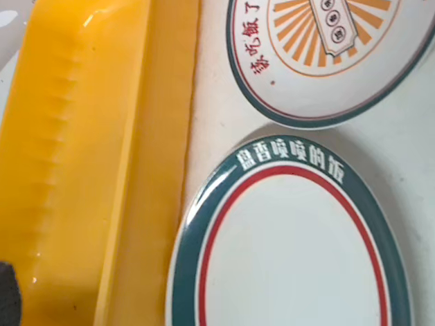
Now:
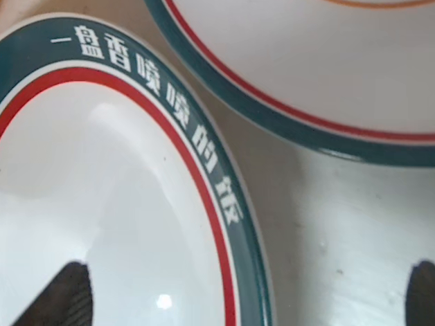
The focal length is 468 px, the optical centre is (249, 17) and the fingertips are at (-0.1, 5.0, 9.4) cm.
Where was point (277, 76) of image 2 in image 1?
[332, 106]
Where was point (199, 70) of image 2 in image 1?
[301, 124]
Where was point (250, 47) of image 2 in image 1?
[318, 105]
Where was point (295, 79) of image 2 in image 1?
[339, 103]
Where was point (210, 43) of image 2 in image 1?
[303, 114]
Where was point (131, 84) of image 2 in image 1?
[271, 165]
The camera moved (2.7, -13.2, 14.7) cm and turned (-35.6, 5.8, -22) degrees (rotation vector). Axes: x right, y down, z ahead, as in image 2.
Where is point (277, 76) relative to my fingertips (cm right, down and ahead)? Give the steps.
Same point in image 1: (332, 106)
Lens distortion: small
With the camera's turn undone = (332, 106) rotated by (35.6, -5.8, 22) degrees = (305, -173)
Disparity in y = -173 − 76 = -249 px
Pixels from centre = -173 − 17 = -190 px
Depth = (focal length × move down − pixels from centre × move ahead) / disparity = (468 × (-13.2) − (-190) × 14.7) / (-249) = (-6177.6 − (-2793)) / (-249) = -3384.6 / (-249) = 13.6 cm
Right of the camera = (x − centre x) × depth / focal length = (277 − 249) × 13.6 / 468 = 0.8 cm
Down from the camera = (y − centre y) × depth / focal length = (76 − 17) × 13.6 / 468 = 1.7 cm
From the fingertips = (right, down, depth) − fingertips = (0.8, 1.7, 13.6) − (-0.1, 5.0, 9.4) = (0.9, -3.3, 4.2) cm
Would closing now pinch that exact spot? no
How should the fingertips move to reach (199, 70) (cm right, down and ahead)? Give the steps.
Same point in image 1: (301, 124)
Lens distortion: small
With the camera's turn undone = (301, 124) rotated by (35.6, -5.8, 22) degrees = (267, -168)
Disparity in y = -168 − 70 = -238 px
Pixels from centre = -168 − 17 = -185 px
Depth = (focal length × move down − pixels from centre × move ahead) / disparity = (468 × (-13.2) − (-185) × 14.7) / (-238) = (-6177.6 − (-2719.5)) / (-238) = -3458.1 / (-238) = 14.5 cm
Right of the camera ≈ -1.5 cm
Down from the camera ≈ 1.5 cm
From the fingertips = (right, down, depth) − fingertips = (-1.5, 1.5, 14.5) − (-0.1, 5.0, 9.4) = (-1.4, -3.5, 5.1) cm
Would closing now pinch that exact spot? no
